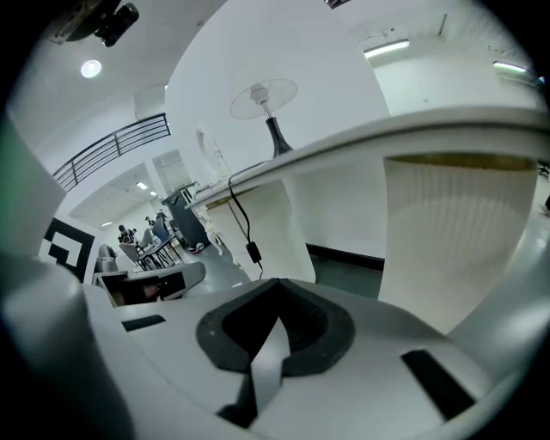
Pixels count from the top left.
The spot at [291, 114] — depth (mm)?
about 588 mm
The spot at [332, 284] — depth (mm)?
about 735 mm
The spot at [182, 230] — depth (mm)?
about 1883 mm
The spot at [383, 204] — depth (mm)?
about 510 mm
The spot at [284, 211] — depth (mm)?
about 559 mm
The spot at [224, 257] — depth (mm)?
about 1541 mm
